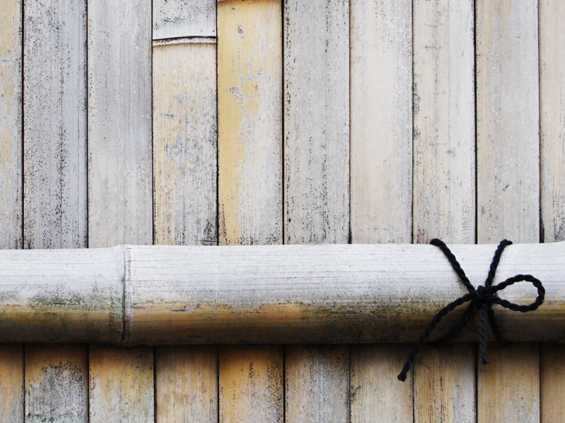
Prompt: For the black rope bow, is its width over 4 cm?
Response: yep

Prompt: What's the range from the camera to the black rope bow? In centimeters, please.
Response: The camera sees the black rope bow at a depth of 43.8 cm.

